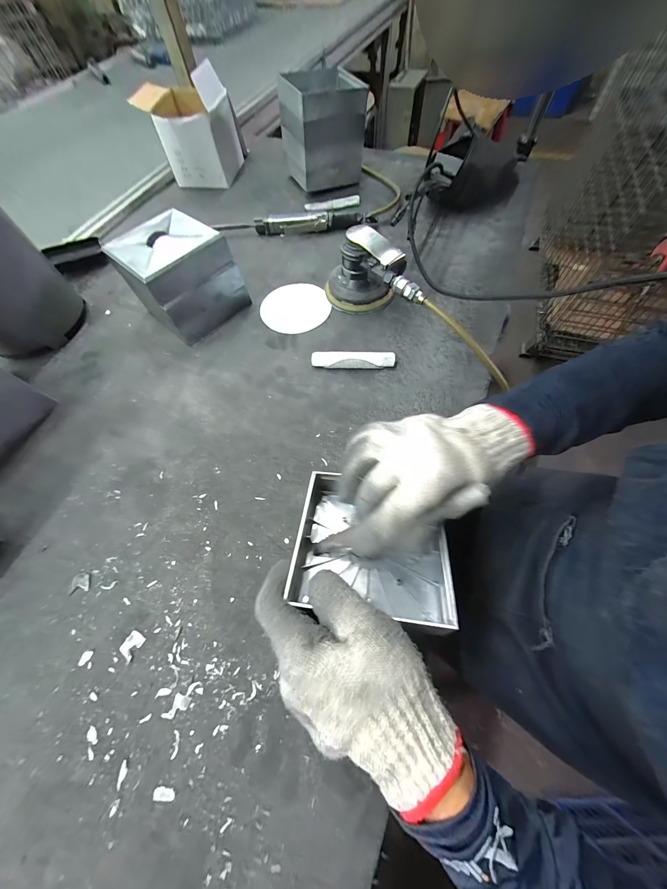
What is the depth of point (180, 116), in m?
0.562
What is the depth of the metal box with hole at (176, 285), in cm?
44.2
